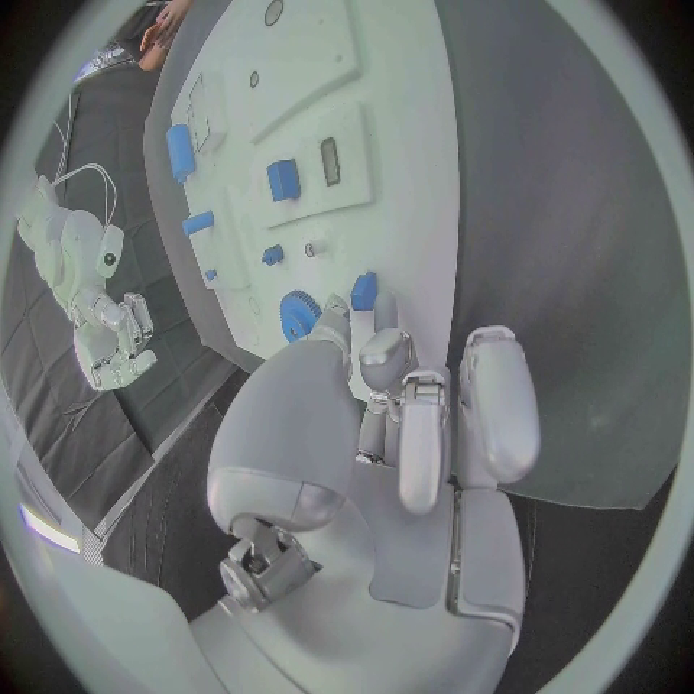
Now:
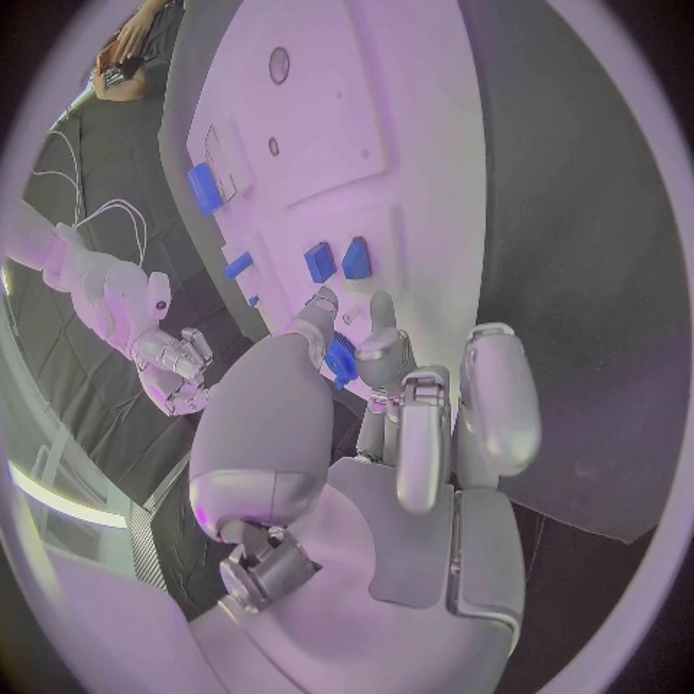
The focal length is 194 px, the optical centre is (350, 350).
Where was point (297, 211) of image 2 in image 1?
[265, 145]
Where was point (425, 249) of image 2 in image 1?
[397, 142]
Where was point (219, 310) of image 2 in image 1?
[181, 323]
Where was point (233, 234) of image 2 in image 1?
[199, 201]
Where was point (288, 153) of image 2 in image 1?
[266, 82]
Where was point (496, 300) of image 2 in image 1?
[479, 192]
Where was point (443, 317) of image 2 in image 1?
[421, 222]
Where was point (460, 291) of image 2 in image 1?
[438, 181]
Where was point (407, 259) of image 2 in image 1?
[377, 159]
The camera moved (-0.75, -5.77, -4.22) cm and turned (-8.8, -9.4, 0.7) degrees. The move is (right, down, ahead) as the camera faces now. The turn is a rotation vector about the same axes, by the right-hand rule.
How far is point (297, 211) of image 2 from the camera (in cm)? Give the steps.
Match in image 1: (265, 145)
Lens distortion: too large to triangulate
Depth ≈ 15.0 cm
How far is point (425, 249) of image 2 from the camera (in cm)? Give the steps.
Match in image 1: (397, 142)
Lens distortion: too large to triangulate
Depth ≈ 10.6 cm
